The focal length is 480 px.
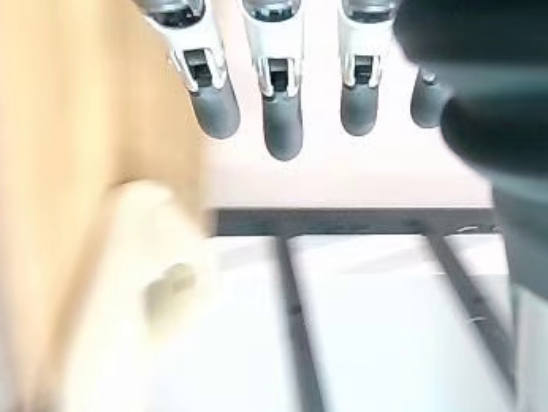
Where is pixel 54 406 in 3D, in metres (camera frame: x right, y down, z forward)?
(-0.100, 0.092, 0.227)

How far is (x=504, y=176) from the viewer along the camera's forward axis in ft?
0.20

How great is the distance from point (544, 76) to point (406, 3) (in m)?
0.02

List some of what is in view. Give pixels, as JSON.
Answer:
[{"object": "cream slipper", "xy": [132, 292]}]

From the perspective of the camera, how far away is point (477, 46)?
2.14 inches

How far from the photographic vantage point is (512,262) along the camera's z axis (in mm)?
72

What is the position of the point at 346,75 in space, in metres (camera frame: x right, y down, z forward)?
(0.024, -0.044, 0.159)

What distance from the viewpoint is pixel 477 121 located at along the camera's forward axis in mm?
62

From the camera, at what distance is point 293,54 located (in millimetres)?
142

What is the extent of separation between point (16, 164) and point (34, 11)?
56 millimetres

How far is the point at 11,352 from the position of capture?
0.696 ft

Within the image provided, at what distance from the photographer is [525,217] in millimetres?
64

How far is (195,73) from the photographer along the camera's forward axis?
136 millimetres
